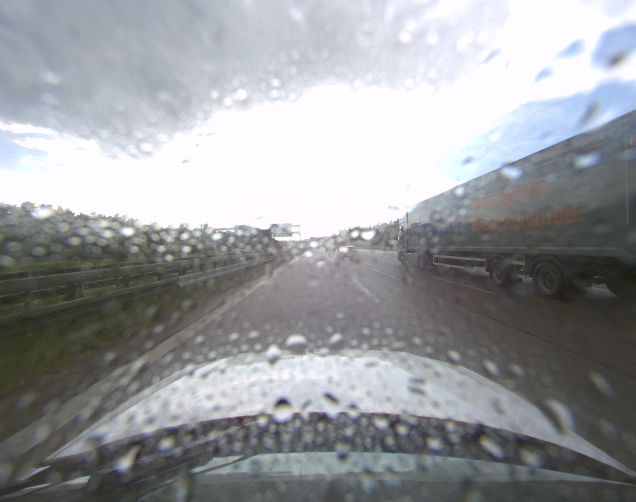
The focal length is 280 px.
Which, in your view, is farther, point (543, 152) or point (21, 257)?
point (21, 257)

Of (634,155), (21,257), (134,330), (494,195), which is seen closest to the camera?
(134,330)

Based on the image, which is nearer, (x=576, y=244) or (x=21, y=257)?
(x=576, y=244)

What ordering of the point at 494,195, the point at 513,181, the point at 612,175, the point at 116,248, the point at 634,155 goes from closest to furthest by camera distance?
the point at 634,155 → the point at 612,175 → the point at 513,181 → the point at 494,195 → the point at 116,248

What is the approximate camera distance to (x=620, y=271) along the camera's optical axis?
5833mm

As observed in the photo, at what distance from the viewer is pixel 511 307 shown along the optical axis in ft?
21.4

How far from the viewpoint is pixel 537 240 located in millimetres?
7835

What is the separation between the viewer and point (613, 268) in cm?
567

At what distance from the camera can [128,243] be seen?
6802 cm

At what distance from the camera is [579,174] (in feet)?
21.1

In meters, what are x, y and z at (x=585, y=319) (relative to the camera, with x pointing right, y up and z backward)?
(5.17, -1.30, -5.44)

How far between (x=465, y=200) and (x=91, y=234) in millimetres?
76840

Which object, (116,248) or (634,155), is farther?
(116,248)

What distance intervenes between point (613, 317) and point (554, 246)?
2242 mm

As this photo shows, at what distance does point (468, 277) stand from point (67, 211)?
74.3 metres

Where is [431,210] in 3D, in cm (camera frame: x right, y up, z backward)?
(608, 216, -1491)

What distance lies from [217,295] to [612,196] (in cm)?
1005

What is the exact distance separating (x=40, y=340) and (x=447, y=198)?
46.6ft

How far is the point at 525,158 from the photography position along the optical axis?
26.3 ft

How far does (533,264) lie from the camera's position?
8022 millimetres

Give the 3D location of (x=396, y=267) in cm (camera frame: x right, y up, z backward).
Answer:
(493, -104, -1756)

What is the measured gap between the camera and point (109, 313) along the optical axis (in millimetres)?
5301

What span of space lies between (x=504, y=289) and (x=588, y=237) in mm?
3075
